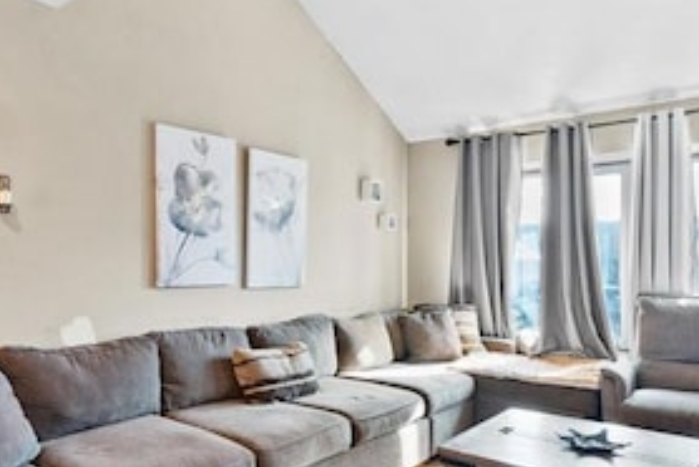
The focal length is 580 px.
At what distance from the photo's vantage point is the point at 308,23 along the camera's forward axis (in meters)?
4.42

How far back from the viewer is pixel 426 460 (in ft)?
11.7

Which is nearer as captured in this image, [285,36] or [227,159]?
[227,159]

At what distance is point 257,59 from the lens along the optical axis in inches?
153

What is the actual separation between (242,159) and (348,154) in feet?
4.14

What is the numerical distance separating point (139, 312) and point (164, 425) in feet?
2.59

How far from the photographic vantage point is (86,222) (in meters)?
2.67

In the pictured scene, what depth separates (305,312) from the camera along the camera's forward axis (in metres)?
4.25

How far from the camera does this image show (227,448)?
85.3 inches

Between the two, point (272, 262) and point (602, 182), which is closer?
point (272, 262)

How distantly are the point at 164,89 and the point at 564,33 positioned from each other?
256 centimetres

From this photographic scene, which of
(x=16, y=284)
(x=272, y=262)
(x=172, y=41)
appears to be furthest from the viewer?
(x=272, y=262)

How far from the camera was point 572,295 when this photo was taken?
15.8 ft

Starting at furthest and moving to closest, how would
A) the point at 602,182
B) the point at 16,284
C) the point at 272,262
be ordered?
the point at 602,182 → the point at 272,262 → the point at 16,284

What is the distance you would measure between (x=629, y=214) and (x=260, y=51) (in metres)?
2.88

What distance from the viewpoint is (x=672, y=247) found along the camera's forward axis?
4.58m

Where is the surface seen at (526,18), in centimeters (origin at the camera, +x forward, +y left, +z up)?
(409, -101, 132)

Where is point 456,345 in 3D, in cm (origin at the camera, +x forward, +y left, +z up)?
(465, -72, -86)

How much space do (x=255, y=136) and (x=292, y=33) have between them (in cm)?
91

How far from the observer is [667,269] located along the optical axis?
458 centimetres

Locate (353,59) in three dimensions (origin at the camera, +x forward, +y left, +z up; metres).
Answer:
(4.78, 0.05, 1.35)

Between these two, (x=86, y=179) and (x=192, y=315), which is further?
(x=192, y=315)

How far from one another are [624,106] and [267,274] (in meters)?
2.85
